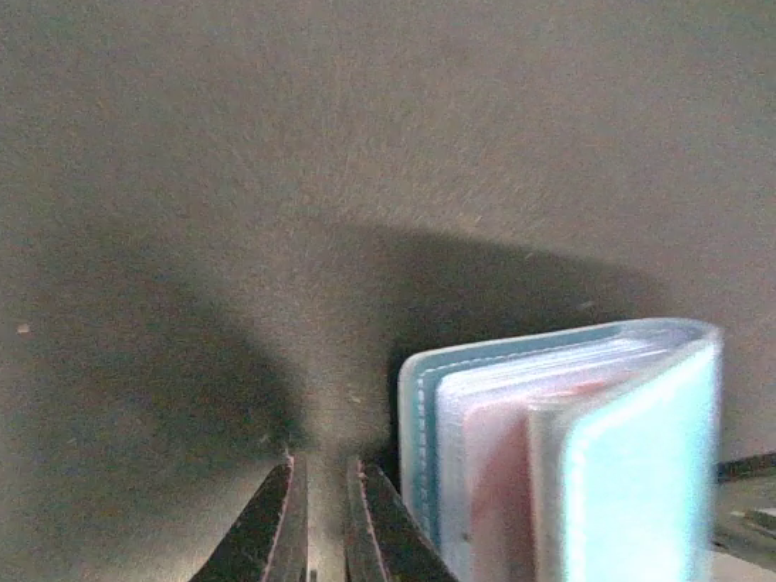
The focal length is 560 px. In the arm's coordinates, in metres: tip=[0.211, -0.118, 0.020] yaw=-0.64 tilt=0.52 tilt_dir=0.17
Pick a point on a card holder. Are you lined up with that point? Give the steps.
Card holder: pixel (559, 450)
Going straight down, the gripper lands at: (298, 461)
Offset right in the picture ~ 0.038 m
Offset up in the picture ~ 0.008 m
Picture right, in the arm's axes = (cos(yaw), sin(yaw)) = (cos(-0.64), sin(-0.64)) = (0.802, -0.597)
Picture up, in the arm's axes = (-sin(yaw), cos(yaw)) = (0.597, 0.802)
Move = offset right * picture right + offset up * picture up = 0.038 * (0.802, -0.597) + 0.008 * (0.597, 0.802) = (0.035, -0.016) m
Goal = tip + move = (0.211, -0.118) + (0.035, -0.016) = (0.246, -0.134) m
Distance to move = sqrt(0.035**2 + (-0.016)**2) = 0.038 m
Lined up (within 0.02 m)? 0.038 >= 0.02, so no
